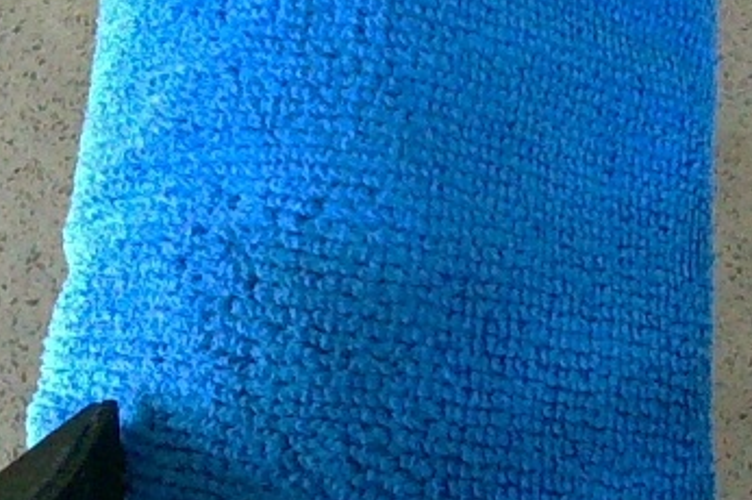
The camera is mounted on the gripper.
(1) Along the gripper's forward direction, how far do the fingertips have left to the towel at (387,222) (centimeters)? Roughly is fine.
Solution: 1 cm along the approach axis.
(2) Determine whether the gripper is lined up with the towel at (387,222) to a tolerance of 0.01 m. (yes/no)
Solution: No.
